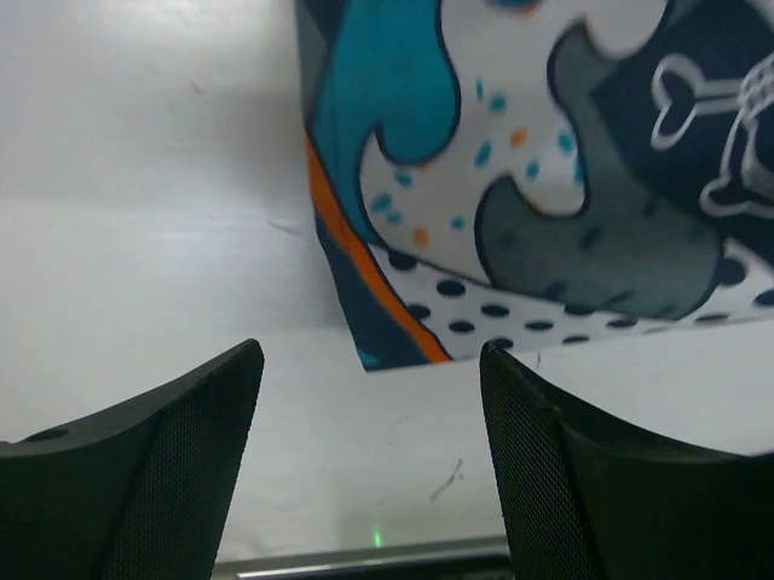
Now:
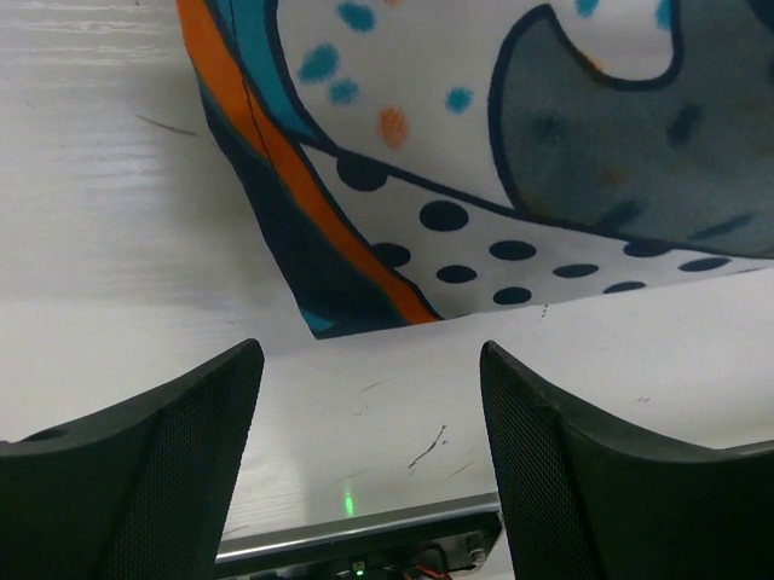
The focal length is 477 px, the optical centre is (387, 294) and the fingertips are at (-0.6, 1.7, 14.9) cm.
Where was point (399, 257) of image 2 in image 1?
[424, 314]
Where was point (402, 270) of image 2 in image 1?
[425, 322]
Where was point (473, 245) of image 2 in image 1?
[470, 307]
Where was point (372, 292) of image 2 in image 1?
[406, 337]
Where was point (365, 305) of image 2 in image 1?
[400, 346]
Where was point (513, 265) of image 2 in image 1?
[497, 320]
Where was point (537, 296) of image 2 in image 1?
[517, 344]
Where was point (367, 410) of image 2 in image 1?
[396, 440]
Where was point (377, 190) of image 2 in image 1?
[411, 271]
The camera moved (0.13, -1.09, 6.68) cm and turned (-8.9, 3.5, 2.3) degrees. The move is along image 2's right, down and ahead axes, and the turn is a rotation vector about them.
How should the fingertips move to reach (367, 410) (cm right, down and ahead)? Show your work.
Same point in image 1: (396, 440)
Lens distortion: small
Corrected for the turn = (396, 440) rotated by (8.9, -3.5, -2.3) degrees = (371, 362)
Disparity in y = 362 - 410 = -48 px
Pixels from centre = 362 - 294 = 68 px
Depth = (focal length * move down - pixels from centre * move ahead) / disparity = (477 * (-1.09) - 68 * 6.68) / (-48) = (-519.93 - 454.24) / (-48) = -974.17 / (-48) = 20.3 cm
Right of the camera = (x - centre x) * depth / focal length = (367 - 387) * 20.3 / 477 = -0.9 cm
Down from the camera = (y - centre y) * depth / focal length = (410 - 294) * 20.3 / 477 = 4.9 cm
From the fingertips = (right, down, depth) - fingertips = (-0.9, 4.9, 20.3) - (-0.6, 1.7, 14.9) = (-0.3, 3.2, 5.4) cm
Between the fingers? no
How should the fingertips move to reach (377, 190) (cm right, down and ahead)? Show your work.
Same point in image 1: (411, 271)
Lens distortion: small
Corrected for the turn = (411, 271) rotated by (8.9, -3.5, -2.3) degrees = (380, 195)
Disparity in y = 195 - 190 = 5 px, too small to triangulate
Depth by eye ~ 13.2 cm
Right of the camera = (x - centre x) * depth / focal length = (377 - 387) * 13.2 / 477 = -0.3 cm
Down from the camera = (y - centre y) * depth / focal length = (190 - 294) * 13.2 / 477 = -2.9 cm
From the fingertips = (right, down, depth) - fingertips = (-0.3, -2.9, 13.2) - (-0.6, 1.7, 14.9) = (0.3, -4.6, -1.7) cm
Between the fingers? no
